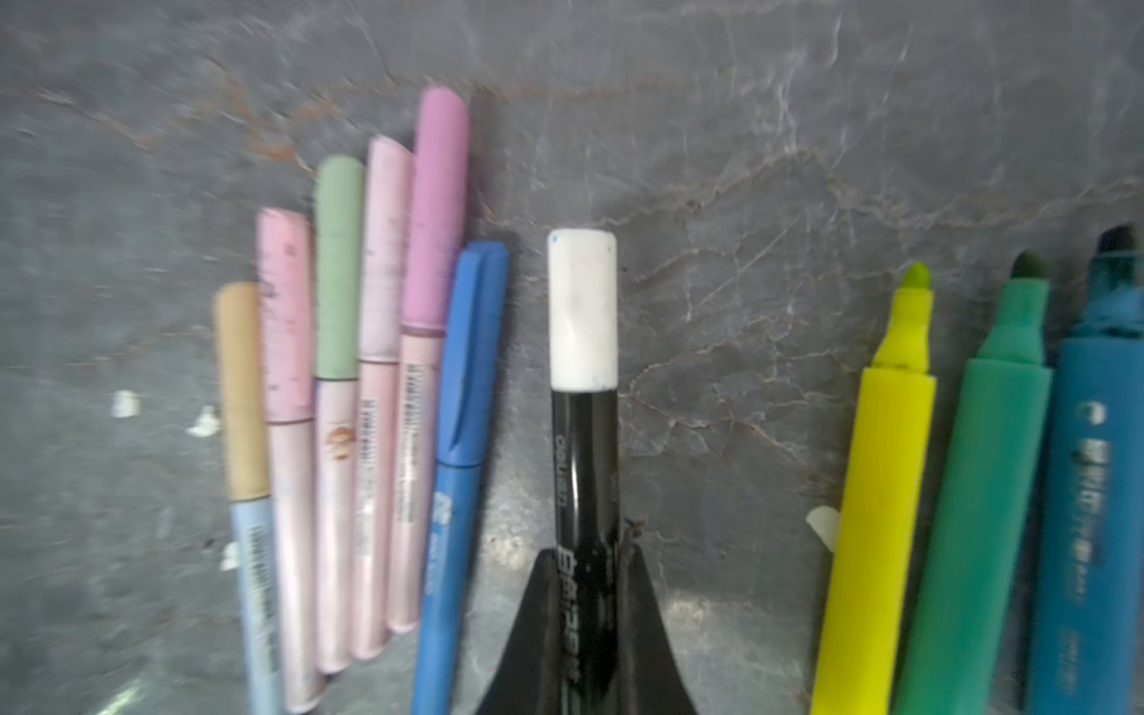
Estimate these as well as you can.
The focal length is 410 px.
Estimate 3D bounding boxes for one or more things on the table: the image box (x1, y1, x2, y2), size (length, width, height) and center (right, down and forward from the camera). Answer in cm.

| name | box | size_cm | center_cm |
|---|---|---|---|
| pink pen | [387, 86, 469, 633] | [13.5, 1.3, 1.7] | [-3.9, 0.3, 11.4] |

